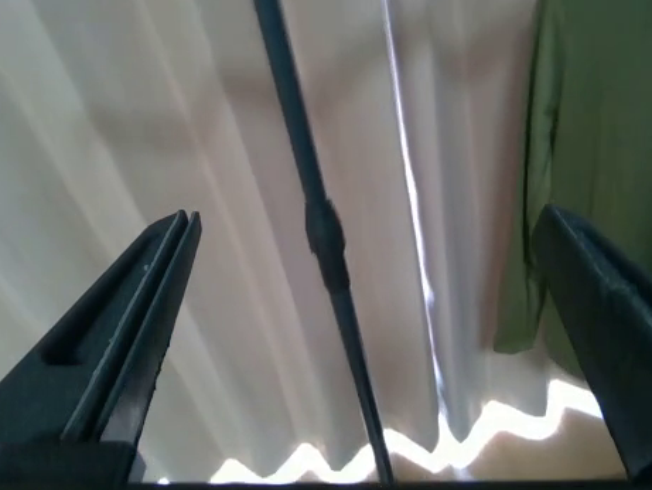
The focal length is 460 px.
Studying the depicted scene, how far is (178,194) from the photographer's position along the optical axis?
2.206 feet

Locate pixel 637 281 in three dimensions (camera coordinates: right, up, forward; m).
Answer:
(0.092, -0.011, 0.134)

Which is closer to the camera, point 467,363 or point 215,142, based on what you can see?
point 215,142

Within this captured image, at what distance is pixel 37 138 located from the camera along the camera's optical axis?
0.595 meters

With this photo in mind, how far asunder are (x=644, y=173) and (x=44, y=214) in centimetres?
79.2

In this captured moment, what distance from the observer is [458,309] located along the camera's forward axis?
849 mm

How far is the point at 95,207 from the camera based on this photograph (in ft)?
2.176

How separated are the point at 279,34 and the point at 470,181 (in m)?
0.462

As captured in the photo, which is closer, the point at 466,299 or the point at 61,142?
the point at 61,142

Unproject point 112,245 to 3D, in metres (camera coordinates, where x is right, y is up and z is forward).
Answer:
(-0.327, -0.001, 0.705)

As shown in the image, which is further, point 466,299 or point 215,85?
point 466,299

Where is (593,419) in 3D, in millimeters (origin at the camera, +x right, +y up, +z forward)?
(616, -403, 1041)

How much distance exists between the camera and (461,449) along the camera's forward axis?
104.8cm

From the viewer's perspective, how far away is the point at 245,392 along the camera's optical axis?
931mm

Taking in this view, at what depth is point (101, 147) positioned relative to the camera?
606 millimetres

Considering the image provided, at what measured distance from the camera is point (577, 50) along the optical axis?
530 millimetres

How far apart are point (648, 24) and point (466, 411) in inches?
32.09

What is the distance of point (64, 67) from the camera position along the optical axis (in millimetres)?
547

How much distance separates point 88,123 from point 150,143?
7.8cm

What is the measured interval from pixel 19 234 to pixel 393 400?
0.758m

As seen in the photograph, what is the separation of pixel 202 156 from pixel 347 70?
23.4 centimetres

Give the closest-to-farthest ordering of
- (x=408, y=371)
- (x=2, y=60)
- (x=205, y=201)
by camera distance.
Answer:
(x=2, y=60), (x=205, y=201), (x=408, y=371)

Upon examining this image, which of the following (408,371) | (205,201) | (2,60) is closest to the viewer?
(2,60)
